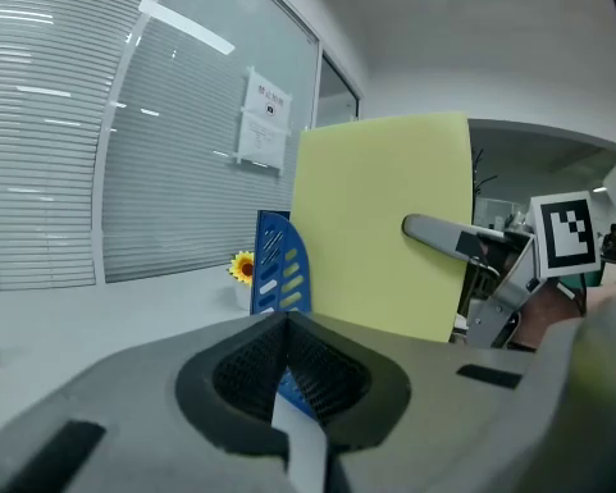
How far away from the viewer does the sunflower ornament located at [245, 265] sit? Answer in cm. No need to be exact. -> 50 cm
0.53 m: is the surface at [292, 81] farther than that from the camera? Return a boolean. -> true
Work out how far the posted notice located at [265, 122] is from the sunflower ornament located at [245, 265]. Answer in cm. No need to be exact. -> 76 cm
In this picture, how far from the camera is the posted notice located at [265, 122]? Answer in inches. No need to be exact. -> 33 in
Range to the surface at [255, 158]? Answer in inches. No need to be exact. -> 34 in
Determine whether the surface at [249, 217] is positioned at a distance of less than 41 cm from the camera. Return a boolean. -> false
